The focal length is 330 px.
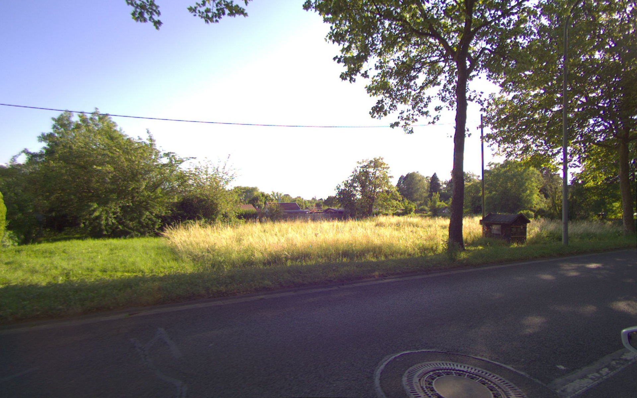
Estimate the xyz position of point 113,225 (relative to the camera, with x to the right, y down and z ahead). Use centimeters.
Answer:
(-1774, 198, 2797)

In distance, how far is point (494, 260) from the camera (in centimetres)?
853

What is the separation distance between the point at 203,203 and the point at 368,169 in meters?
38.2

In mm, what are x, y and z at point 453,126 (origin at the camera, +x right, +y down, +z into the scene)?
(4313, -2332, 10652)

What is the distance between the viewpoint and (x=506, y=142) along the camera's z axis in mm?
22965

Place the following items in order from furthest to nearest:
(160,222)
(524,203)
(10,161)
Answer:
(524,203) > (160,222) > (10,161)

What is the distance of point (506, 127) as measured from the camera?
19.2 meters

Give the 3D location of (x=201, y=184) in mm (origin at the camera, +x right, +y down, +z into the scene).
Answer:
(-11865, -1613, 32518)

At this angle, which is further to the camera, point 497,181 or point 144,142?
point 497,181

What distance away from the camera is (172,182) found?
96.1 ft

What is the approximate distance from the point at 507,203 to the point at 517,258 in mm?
74828

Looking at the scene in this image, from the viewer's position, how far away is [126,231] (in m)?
26.0

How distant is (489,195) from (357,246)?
69285 millimetres

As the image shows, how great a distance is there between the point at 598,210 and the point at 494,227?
89.9 ft

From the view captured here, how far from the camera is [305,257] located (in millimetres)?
15209

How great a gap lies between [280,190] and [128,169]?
44.3m

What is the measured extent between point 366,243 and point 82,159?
22.7 metres

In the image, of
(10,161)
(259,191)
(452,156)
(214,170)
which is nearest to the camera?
(452,156)

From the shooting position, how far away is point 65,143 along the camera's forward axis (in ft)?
94.0

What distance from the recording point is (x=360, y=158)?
2428 inches

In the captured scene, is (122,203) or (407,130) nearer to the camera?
(407,130)

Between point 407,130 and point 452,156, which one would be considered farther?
point 407,130

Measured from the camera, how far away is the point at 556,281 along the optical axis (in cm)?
648
